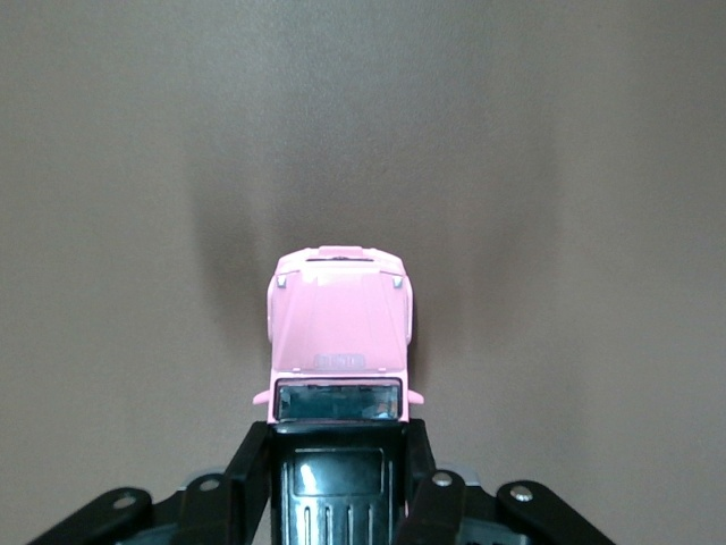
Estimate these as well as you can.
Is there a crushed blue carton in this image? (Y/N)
N.

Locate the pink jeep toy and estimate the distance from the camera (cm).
<340, 329>, 15.2 cm

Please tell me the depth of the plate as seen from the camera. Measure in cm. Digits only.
Plate not visible.

